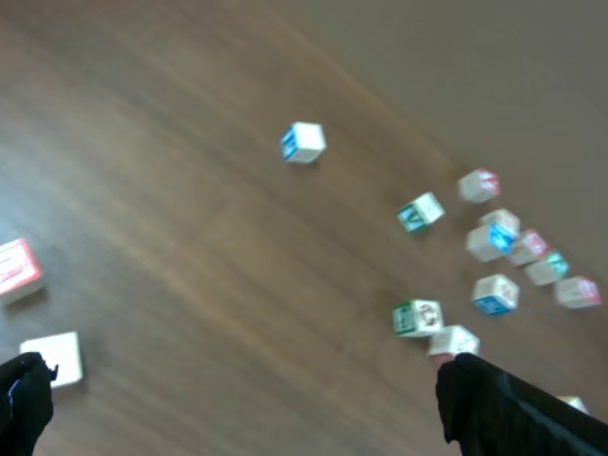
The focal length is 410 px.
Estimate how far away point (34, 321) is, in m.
0.281
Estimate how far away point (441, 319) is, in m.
0.430
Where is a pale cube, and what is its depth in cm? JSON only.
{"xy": [300, 143], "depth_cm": 40.7}
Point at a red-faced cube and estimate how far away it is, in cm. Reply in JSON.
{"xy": [8, 267], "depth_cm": 26.0}
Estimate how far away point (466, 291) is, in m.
0.461
